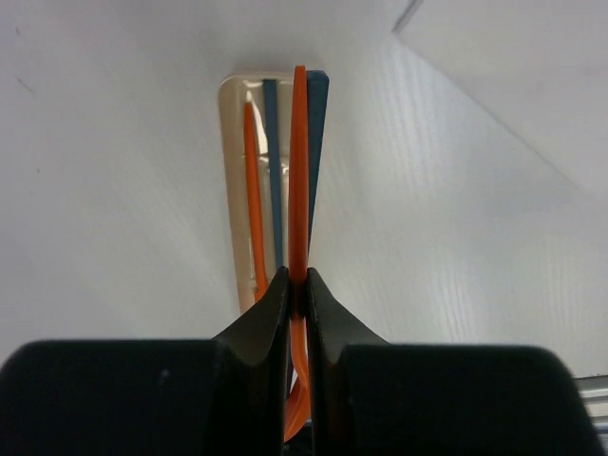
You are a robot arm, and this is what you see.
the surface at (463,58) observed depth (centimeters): 17.9
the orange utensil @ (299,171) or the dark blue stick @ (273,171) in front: orange utensil
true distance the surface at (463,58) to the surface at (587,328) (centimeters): 21.8
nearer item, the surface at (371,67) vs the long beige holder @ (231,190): surface at (371,67)
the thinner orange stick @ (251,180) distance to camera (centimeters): 22.2
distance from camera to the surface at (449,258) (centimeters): 24.6
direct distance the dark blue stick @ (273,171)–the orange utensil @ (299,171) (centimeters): 9.7
